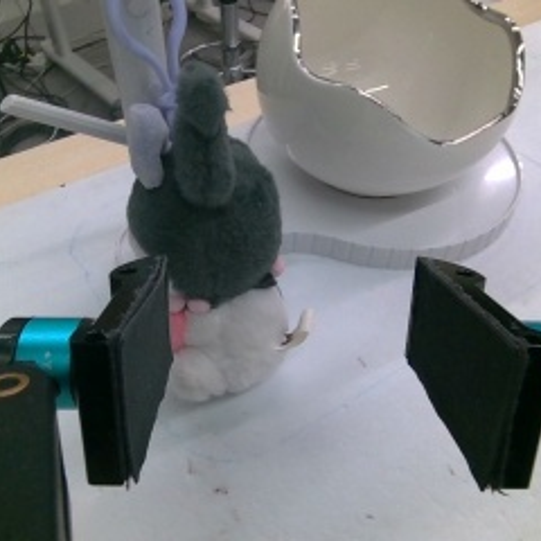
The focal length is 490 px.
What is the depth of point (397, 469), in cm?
19.4
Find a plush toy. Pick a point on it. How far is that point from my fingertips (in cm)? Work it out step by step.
Where the fingertips would meet: pixel (285, 303), depth ≈ 11.4 cm
Plush toy: pixel (206, 213), depth ≈ 16.0 cm
Ahead = object depth − fingertip depth = 16.0 − 11.4 = 4.6 cm
Right of the fingertips ≈ -2.2 cm
Down from the fingertips ≈ -2.6 cm
Straight-line distance = √(ahead² + right² + down²) = √(4.6² + (-2.2)² + (-2.6)²) = 5.7 cm
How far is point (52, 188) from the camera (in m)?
0.328
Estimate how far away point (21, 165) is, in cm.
35.1
